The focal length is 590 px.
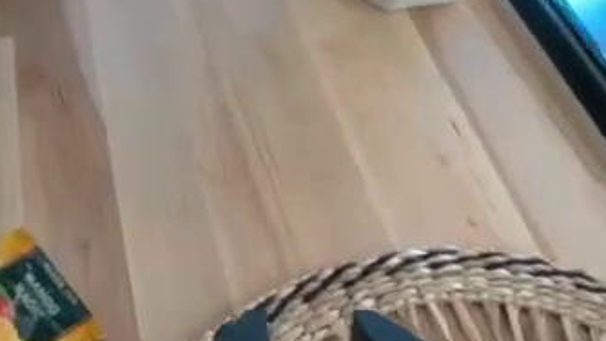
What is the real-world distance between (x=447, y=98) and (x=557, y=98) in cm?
8.5

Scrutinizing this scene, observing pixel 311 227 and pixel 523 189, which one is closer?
pixel 311 227

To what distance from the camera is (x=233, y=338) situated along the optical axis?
0.288ft

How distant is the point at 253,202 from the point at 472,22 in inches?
9.67

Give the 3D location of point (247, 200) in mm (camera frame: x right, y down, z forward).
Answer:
(-29, 16, 309)

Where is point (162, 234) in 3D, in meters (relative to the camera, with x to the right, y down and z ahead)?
(-0.069, 0.031, 0.283)

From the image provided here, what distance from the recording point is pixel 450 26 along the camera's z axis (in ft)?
1.470

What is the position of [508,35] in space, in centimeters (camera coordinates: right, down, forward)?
(15.1, -9.8, 45.8)

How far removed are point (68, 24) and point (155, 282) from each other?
0.182m

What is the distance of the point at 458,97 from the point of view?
0.400 metres

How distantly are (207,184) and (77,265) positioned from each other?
3.13 inches

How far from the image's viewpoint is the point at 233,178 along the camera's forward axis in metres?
0.315

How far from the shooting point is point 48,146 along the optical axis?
0.985ft

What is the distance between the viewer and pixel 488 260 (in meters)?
0.315

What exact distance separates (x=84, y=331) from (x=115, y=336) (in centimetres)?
1.3

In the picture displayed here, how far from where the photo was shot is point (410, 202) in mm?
334

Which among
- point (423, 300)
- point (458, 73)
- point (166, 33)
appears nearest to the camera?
point (423, 300)

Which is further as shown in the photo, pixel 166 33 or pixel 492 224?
pixel 166 33

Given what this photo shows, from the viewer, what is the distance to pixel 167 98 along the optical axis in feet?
1.113

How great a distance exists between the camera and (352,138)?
35.4 centimetres

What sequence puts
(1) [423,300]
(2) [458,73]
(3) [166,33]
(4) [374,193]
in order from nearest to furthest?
(1) [423,300], (4) [374,193], (3) [166,33], (2) [458,73]

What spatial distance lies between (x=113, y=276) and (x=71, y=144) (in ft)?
0.270

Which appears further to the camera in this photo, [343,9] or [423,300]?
[343,9]
